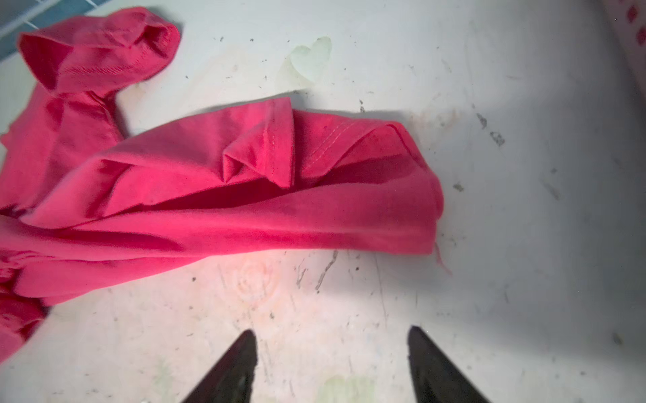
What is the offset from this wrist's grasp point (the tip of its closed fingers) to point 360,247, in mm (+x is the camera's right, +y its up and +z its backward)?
(20, 29, -40)

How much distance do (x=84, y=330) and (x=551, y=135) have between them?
390 mm

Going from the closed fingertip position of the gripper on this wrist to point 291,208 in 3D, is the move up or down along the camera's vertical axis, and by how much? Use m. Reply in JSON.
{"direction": "up", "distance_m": 0.051}

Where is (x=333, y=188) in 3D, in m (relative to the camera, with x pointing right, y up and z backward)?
(0.003, 0.011, -0.128)

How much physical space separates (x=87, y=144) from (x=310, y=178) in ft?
0.766

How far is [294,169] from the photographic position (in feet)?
0.512

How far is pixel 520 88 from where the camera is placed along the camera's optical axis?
127mm

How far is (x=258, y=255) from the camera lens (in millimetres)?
165

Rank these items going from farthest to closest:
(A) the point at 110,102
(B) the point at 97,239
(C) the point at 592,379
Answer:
(A) the point at 110,102
(B) the point at 97,239
(C) the point at 592,379

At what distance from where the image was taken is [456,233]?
12.8 cm

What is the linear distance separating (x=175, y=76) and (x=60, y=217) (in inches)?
5.68

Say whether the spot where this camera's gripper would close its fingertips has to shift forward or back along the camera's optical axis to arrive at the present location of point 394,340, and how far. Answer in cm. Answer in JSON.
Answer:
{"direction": "forward", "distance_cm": 3.7}

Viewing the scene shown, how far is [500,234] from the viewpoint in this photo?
0.122 metres

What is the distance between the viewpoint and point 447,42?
14.3cm

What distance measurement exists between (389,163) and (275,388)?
0.511ft

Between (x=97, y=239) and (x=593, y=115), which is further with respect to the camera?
(x=97, y=239)

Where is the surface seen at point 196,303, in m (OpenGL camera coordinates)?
(-0.103, -0.069, -0.177)

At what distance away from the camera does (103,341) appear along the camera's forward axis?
204 millimetres

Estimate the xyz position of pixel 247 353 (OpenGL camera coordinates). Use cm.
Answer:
(-3.0, -5.0, -8.4)

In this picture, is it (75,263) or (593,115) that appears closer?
(593,115)

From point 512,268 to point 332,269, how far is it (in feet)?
0.323

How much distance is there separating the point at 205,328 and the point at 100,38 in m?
0.260

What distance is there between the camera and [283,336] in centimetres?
15.2

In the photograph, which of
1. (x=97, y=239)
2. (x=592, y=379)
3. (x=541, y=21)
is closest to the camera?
(x=592, y=379)

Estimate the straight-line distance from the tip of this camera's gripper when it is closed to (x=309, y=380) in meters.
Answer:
0.071

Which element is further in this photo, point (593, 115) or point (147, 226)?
point (147, 226)

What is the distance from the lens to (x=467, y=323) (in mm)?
121
